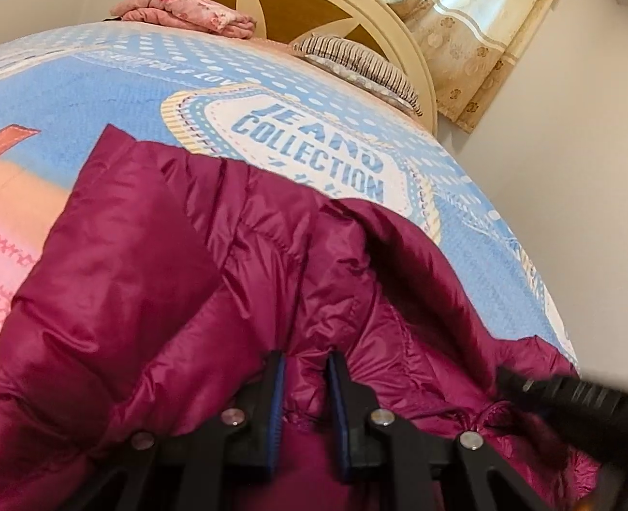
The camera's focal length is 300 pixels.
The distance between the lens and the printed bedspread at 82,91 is 20.6cm.
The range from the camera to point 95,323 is 6.1cm.
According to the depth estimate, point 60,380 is 4.9cm from the camera.
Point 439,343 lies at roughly 15.1cm from the camera.
